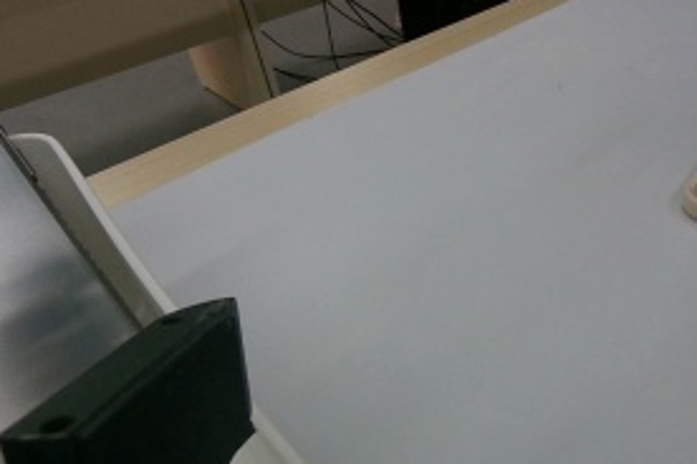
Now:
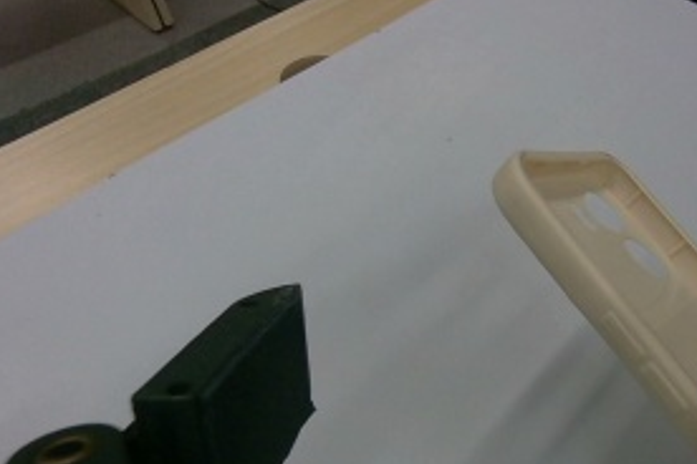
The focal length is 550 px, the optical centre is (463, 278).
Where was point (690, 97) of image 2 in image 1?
out of view
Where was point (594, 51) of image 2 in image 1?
[668, 36]
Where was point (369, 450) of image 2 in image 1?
[520, 249]
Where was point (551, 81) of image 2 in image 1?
[635, 54]
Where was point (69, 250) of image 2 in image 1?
[285, 155]
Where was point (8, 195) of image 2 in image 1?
[230, 143]
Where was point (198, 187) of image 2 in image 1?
[372, 121]
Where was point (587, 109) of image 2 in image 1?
[667, 67]
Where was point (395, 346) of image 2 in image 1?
[532, 196]
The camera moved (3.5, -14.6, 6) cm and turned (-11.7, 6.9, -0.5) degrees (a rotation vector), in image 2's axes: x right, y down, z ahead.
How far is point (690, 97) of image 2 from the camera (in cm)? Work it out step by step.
Same point in image 1: out of view, so can't triangulate
Estimated depth ~ 35.8 cm
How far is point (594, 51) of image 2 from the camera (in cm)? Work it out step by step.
Same point in image 1: (668, 36)
Lens distortion: small
Corrected for the turn = (668, 36) rotated by (11.7, -6.9, 0.5) degrees = (618, -98)
Shift in y = -98 - 51 = -149 px
Pixels from centre = -98 - 278 = -376 px
Depth = (focal length * move down - pixels from centre * move ahead) / shift = (550 * (-14.6) - (-376) * 6) / (-149) = (-8030 - (-2256)) / (-149) = -5774 / (-149) = 38.8 cm
